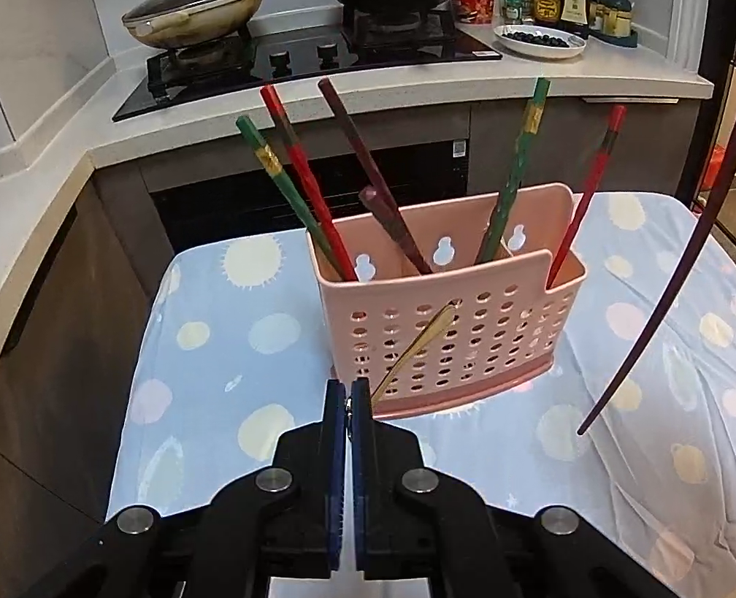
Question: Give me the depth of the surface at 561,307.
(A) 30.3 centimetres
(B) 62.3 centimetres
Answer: A

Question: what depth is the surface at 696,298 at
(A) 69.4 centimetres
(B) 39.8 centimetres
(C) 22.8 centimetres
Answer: B

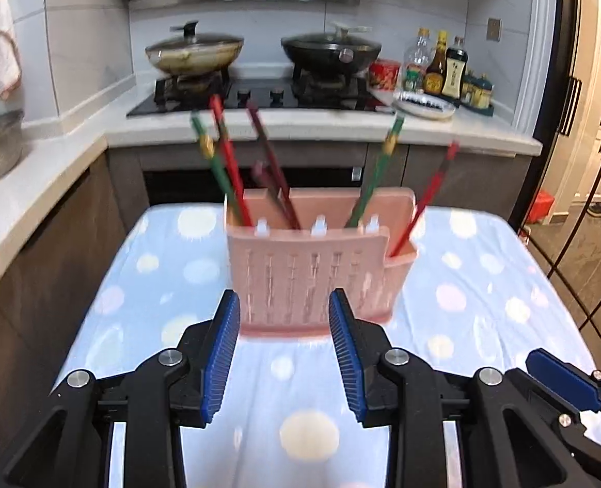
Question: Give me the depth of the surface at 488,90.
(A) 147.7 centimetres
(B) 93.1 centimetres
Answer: B

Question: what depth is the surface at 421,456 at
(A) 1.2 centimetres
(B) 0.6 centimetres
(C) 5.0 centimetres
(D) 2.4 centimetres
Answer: C

